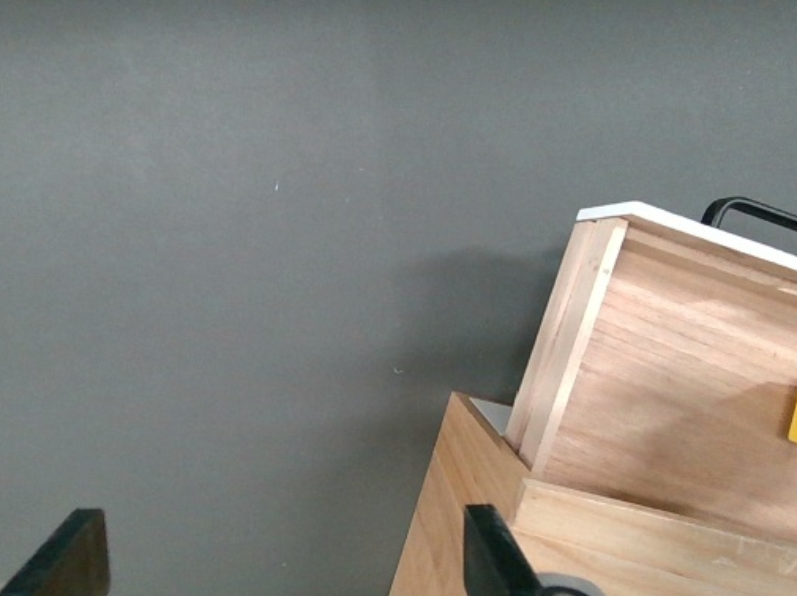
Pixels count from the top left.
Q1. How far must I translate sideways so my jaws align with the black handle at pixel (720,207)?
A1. Probably 28.0 cm to the right.

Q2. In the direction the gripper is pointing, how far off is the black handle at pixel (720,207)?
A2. 26.3 cm or so.

